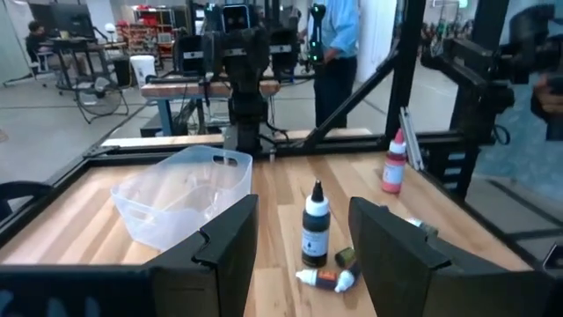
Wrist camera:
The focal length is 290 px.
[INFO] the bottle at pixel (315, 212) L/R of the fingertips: right
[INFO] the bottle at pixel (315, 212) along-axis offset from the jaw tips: 21 centimetres
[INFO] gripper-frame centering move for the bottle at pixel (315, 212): 3 centimetres right, 12 centimetres down
